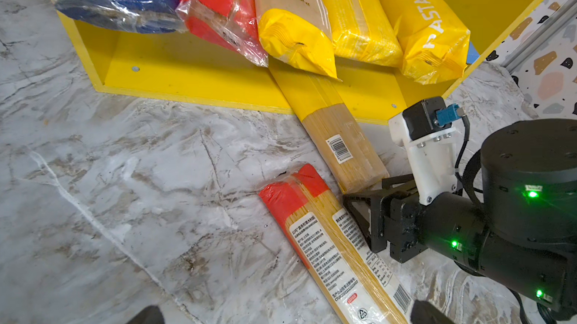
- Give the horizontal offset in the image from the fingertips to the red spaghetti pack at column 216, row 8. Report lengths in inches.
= left by 2.2
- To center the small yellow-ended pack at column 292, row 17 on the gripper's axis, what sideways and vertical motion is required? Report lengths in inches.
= right by 0.2, up by 4.2
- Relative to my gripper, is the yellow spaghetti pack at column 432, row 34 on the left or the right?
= right
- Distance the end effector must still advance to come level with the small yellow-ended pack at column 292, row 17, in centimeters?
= 17.0
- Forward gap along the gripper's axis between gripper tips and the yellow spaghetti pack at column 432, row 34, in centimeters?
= 21.1
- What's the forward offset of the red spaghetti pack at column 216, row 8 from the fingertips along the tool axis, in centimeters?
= 17.3
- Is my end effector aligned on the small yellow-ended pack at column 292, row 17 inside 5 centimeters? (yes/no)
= No
